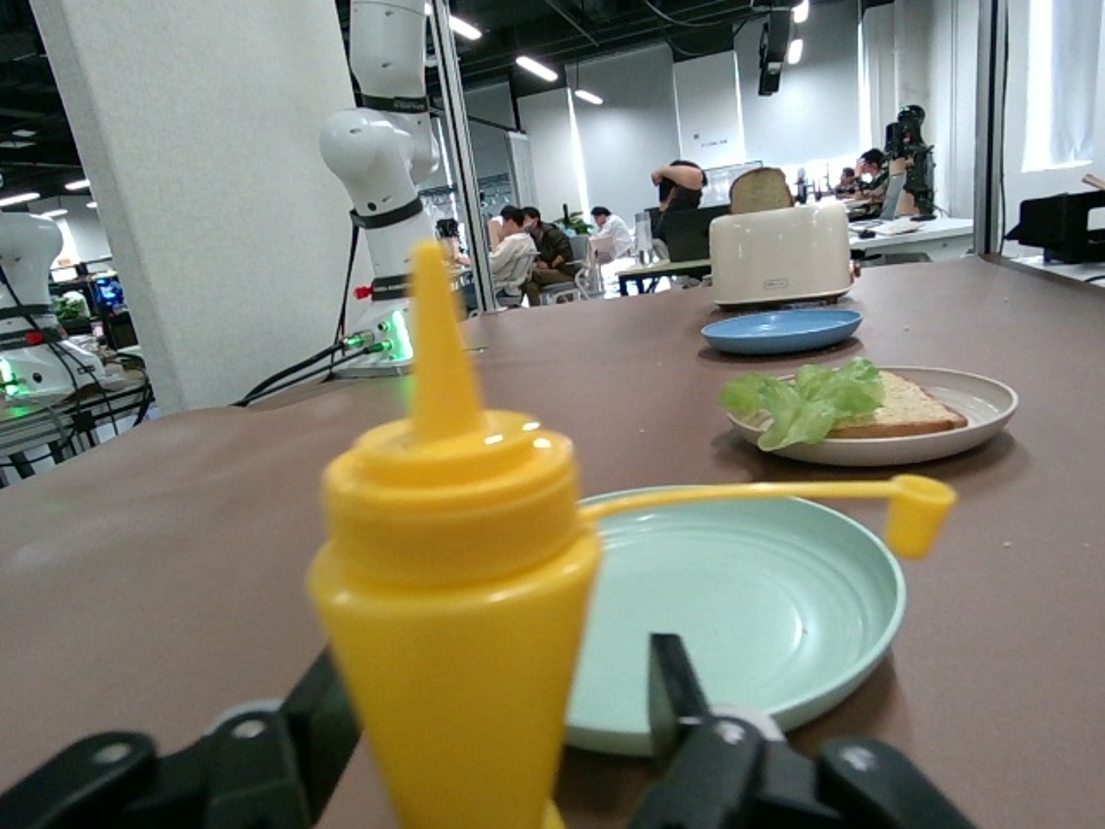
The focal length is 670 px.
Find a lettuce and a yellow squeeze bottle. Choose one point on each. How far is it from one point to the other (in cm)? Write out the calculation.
Lettuce: at (807, 405), depth ≈ 46.7 cm
Yellow squeeze bottle: at (451, 579), depth ≈ 9.0 cm
Offset across the image ≈ 19.2 cm
Depth offset = 46.7 - 9.0 = 37.7 cm
Total distance = sqrt(offset across the image^2 + depth offset^2) = sqrt(19.2^2 + 37.7^2) = 42.3 cm
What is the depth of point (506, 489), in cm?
9.1
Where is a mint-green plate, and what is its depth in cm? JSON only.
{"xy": [781, 594], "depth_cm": 30.5}
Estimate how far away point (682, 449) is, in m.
0.53
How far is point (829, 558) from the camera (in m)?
0.32
